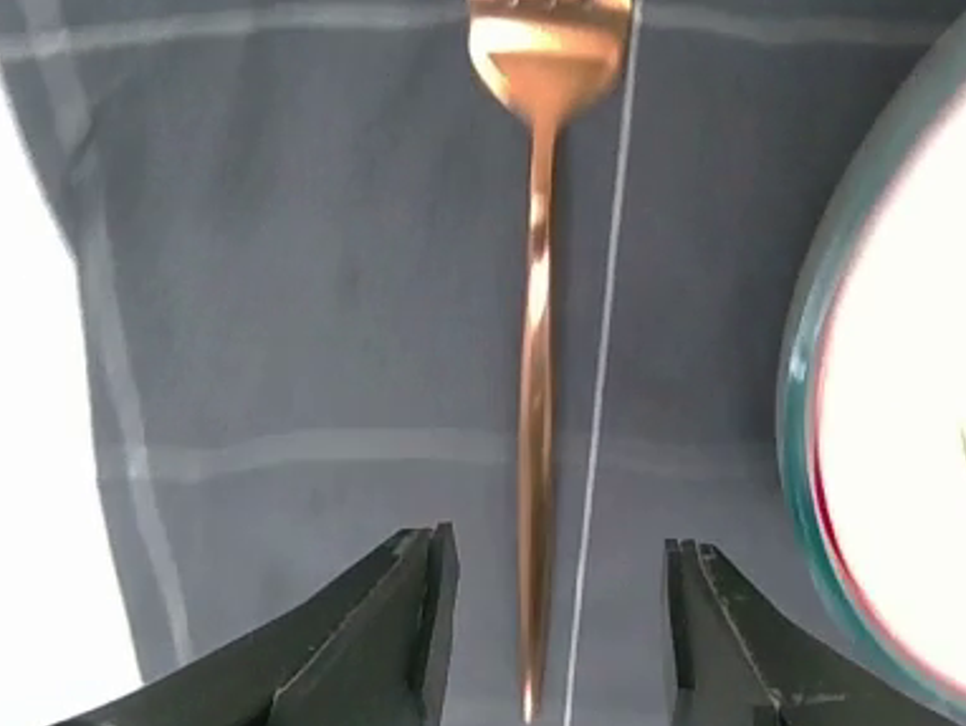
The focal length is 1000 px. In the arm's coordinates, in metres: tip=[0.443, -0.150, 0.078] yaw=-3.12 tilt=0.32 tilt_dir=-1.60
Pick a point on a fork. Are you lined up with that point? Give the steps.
Fork: pixel (550, 31)
Spot straight below the gripper: (559, 372)
Gap right in the image ≈ -0.001 m
Gap up in the image ≈ 0.065 m
Image right, in the arm's axes = (cos(yaw), sin(yaw)) = (cos(-3.12), sin(-3.12)) = (-1.000, -0.022)
Image up, in the arm's axes = (-sin(yaw), cos(yaw)) = (0.022, -1.000)
Move = gap right · image right + gap up · image up = -0.001 · (-1.000, -0.022) + 0.065 · (0.022, -1.000) = (0.002, -0.065) m
New position = tip + move = (0.443, -0.150) + (0.002, -0.065) = (0.445, -0.215) m
Distance to move = √(0.002² + (-0.065)²) = 0.065 m
Lined up (within 0.02 m)? 0.065 ≥ 0.02, so no
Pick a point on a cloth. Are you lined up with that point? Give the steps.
Cloth: pixel (279, 165)
Spot straight below the gripper: (559, 372)
Gap right in the image ≈ -0.049 m
Gap up in the image ≈ 0.042 m
Image right, in the arm's axes = (cos(yaw), sin(yaw)) = (cos(-3.12), sin(-3.12)) = (-1.000, -0.022)
Image up, in the arm's axes = (-sin(yaw), cos(yaw)) = (0.022, -1.000)
Move = gap right · image right + gap up · image up = -0.049 · (-1.000, -0.022) + 0.042 · (0.022, -1.000) = (0.050, -0.041) m
New position = tip + move = (0.443, -0.150) + (0.050, -0.041) = (0.493, -0.191) m
Distance to move = √(0.050² + (-0.041)²) = 0.065 m
Lined up (within 0.02 m)? 0.065 ≥ 0.02, so no
